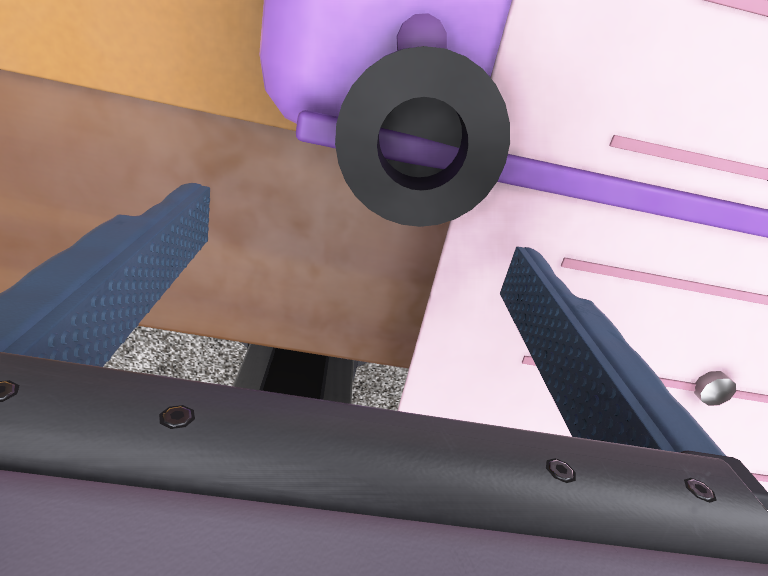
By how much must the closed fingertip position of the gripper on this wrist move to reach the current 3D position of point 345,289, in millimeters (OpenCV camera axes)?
(-18, 20, 132)

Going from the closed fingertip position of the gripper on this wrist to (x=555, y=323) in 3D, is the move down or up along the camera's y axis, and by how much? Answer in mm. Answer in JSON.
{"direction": "down", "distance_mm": 31}

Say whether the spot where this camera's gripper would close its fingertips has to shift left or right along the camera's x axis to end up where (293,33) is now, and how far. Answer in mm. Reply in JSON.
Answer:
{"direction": "left", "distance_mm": 28}

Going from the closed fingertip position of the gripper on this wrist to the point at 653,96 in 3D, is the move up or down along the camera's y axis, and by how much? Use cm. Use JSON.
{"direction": "up", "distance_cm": 6.3}

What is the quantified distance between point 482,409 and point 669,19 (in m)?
0.21

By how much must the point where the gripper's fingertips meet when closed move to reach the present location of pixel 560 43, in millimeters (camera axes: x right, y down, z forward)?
(81, -80, -10)

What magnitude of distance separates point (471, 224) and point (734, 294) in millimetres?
145

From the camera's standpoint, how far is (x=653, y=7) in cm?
19.2

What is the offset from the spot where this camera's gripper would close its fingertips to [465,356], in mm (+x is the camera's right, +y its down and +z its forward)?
(54, 57, 60)

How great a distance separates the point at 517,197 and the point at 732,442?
22.0cm

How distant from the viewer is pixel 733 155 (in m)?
0.22

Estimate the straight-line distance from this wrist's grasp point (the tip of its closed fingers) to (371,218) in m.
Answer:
0.11

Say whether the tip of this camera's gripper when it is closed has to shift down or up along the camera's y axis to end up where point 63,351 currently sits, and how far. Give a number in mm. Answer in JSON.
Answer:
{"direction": "down", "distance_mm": 33}

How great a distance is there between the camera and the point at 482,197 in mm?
203

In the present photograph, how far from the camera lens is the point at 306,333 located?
1.163 feet

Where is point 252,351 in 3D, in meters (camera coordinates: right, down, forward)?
(-0.259, 0.125, 0.953)

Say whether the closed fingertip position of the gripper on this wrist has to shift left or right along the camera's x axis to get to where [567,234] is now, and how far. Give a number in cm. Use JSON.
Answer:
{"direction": "right", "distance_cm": 9.8}

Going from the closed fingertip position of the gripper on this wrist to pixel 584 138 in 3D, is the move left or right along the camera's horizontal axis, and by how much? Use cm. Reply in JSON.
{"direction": "right", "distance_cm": 9.8}

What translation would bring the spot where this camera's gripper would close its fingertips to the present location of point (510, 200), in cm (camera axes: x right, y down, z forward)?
(6.8, -2.2, 2.0)

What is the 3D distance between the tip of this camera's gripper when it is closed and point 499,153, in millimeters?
66
